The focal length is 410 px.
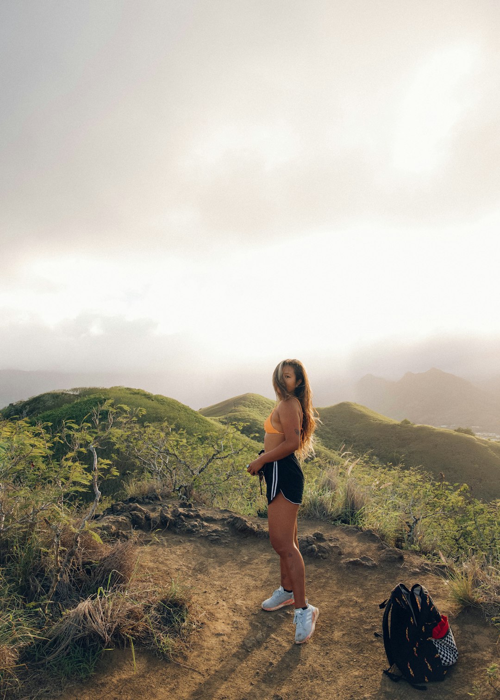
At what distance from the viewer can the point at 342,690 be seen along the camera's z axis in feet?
9.99

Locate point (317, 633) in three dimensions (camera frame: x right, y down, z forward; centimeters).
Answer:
(62, 257, 372)

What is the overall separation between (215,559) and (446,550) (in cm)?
350

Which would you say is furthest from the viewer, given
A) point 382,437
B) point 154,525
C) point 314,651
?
point 382,437

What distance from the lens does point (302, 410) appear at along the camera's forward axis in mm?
3758

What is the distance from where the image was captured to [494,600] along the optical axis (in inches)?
146

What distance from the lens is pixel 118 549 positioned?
13.3ft

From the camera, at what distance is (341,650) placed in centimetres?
348

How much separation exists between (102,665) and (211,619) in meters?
1.10

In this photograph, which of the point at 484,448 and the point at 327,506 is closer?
the point at 327,506

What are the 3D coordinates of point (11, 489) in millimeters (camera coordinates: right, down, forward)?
(-2675, 1560, 4594)

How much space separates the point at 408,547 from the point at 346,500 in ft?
4.99

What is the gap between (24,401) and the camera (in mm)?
35062

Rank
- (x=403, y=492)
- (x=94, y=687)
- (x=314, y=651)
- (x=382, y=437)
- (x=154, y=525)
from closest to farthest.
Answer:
(x=94, y=687)
(x=314, y=651)
(x=154, y=525)
(x=403, y=492)
(x=382, y=437)

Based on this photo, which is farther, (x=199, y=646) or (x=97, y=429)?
(x=97, y=429)

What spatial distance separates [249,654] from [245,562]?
5.76 ft

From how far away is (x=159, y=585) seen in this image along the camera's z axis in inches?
160

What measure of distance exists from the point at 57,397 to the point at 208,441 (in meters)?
27.4

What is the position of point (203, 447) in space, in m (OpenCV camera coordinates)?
(-1.57, 3.26, 13.71)

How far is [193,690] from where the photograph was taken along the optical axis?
302 centimetres

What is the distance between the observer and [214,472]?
458 inches

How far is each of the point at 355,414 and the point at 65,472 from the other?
49581mm

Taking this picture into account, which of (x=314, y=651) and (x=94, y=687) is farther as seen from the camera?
(x=314, y=651)
